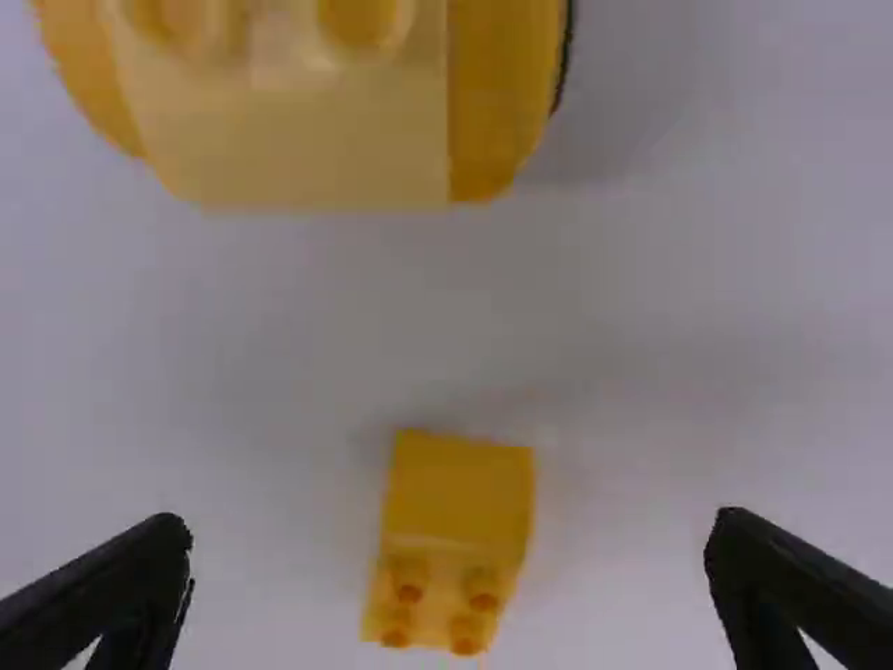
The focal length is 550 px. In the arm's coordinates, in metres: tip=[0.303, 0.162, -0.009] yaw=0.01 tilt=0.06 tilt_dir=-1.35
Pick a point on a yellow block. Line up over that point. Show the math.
Yellow block: pixel (454, 522)
Where the gripper would land: (450, 461)
Gap right in the picture ≈ 0.001 m
Gap up in the picture ≈ -0.008 m
Picture right, in the arm's axes = (cos(yaw), sin(yaw)) = (cos(0.01), sin(0.01)) = (1.000, 0.010)
Picture up, in the arm's axes = (-sin(yaw), cos(yaw)) = (-0.010, 1.000)
Move = gap right * picture right + gap up * picture up = 0.001 * (1.000, 0.010) + (-0.008) * (-0.010, 1.000) = (0.001, -0.008) m
Target = tip + move = (0.303, 0.162) + (0.001, -0.008) = (0.304, 0.154) m
Distance to move = sqrt(0.001^2 + (-0.008)^2) = 0.008 m
Lined up already (within 0.02 m)? 0.008 < 0.02, so yes
